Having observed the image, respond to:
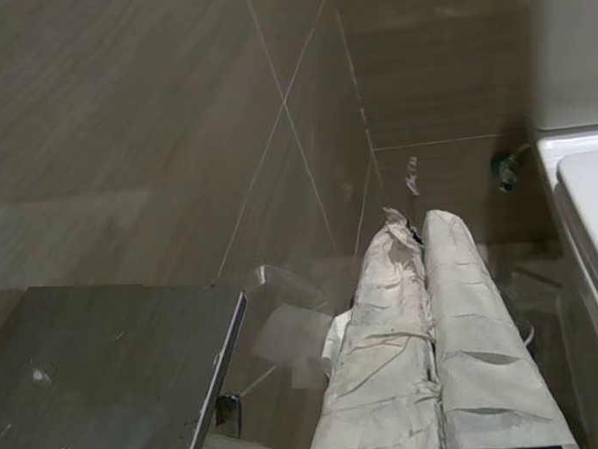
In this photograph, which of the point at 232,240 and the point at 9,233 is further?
the point at 232,240

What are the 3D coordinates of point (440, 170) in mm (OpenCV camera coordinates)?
(277, -104, 1083)

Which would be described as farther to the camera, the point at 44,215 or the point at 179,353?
the point at 44,215

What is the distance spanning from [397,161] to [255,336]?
2.168 ft

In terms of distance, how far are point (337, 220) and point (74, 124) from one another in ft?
1.705

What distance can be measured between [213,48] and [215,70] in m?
0.017

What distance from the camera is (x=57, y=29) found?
0.311m

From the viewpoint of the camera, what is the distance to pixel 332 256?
768 millimetres

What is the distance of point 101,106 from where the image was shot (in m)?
0.339

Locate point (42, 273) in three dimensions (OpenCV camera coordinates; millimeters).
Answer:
(-120, 24, 281)

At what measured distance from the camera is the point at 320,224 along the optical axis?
2.359ft

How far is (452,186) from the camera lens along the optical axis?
43.42 inches

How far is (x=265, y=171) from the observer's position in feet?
1.852

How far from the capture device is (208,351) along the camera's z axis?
0.214 metres

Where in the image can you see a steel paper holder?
(61,414)

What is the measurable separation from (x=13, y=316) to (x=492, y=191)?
978 mm

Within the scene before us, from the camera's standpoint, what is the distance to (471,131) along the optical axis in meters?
1.006
